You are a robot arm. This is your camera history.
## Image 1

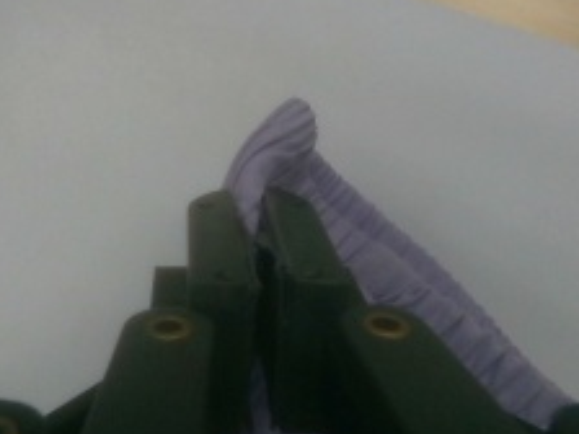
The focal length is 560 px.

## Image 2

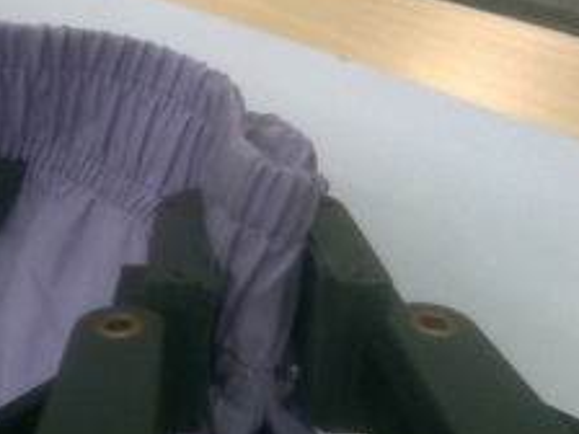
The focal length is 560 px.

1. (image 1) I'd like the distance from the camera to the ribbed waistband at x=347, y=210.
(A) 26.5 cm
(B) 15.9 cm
(B)
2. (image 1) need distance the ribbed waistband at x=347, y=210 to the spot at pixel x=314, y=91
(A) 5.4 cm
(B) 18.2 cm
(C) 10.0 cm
(A)
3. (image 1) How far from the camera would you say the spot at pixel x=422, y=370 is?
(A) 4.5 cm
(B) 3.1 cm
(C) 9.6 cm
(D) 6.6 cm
(D)
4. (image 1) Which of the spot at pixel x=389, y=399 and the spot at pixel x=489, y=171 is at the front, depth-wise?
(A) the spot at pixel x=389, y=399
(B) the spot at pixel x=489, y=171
(A)
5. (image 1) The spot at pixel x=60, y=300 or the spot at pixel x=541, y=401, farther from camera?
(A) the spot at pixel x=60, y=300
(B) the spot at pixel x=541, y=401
(A)
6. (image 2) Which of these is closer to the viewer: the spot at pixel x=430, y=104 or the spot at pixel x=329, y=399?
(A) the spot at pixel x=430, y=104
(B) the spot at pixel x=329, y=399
(B)
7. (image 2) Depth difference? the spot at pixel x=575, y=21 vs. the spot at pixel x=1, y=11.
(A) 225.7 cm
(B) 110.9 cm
(B)
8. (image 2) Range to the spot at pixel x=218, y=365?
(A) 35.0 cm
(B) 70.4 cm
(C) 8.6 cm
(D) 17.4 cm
(C)
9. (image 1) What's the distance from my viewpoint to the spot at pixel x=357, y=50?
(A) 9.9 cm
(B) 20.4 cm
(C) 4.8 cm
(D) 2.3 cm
(B)
